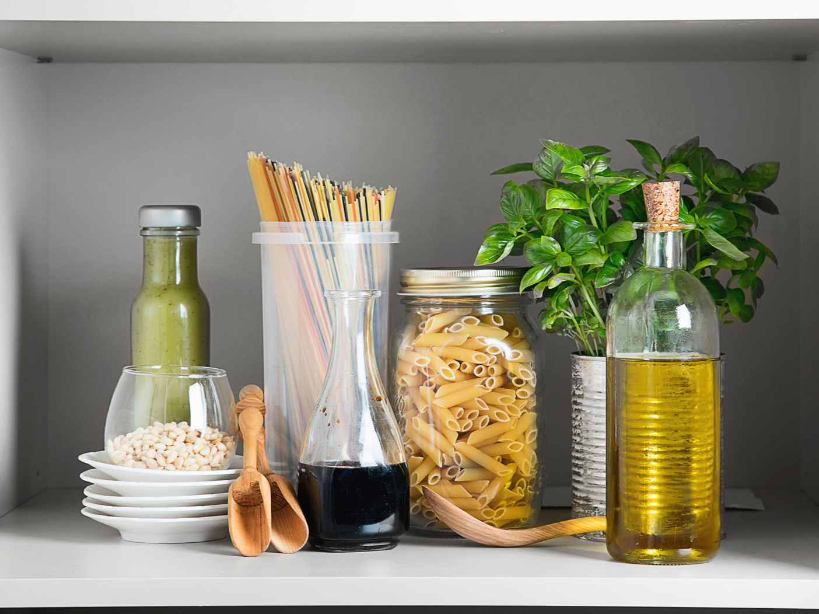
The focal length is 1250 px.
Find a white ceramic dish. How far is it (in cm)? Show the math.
Pixel: (155, 473)
Opposite edges: (78, 457), (237, 476)
Apparent size = sqrt((237 - 78)**2 + (476 - 457)**2) = 160 px
Real size ~ 10.6 cm
Distance = focal length * real size / apparent size = 1250 * 10.6 / 160 = 82.8 cm
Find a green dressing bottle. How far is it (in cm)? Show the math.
Pixel: (168, 308)
Opposite edges: (167, 421), (170, 205)
Apparent size = sqrt((170 - 167)**2 + (421 - 205)**2) = 216 px
Real size ~ 15.8 cm
Distance = focal length * real size / apparent size = 1250 * 15.8 / 216 = 91.4 cm
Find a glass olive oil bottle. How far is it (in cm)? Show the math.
Pixel: (662, 401)
Opposite edges: (662, 184), (665, 561)
Apparent size = sqrt((665 - 662)**2 + (561 - 184)**2) = 377 px
Real size ~ 23.7 cm
Distance = focal length * real size / apparent size = 1250 * 23.7 / 377 = 78.6 cm
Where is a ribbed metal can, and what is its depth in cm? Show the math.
Pixel: (588, 440)
Opposite edges: (588, 356), (590, 539)
Apparent size = sqrt((590 - 588)**2 + (539 - 356)**2) = 183 px
Real size ~ 12.4 cm
Distance = focal length * real size / apparent size = 1250 * 12.4 / 183 = 84.7 cm
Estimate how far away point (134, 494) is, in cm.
83.0
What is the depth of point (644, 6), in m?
0.798
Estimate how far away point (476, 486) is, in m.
0.845
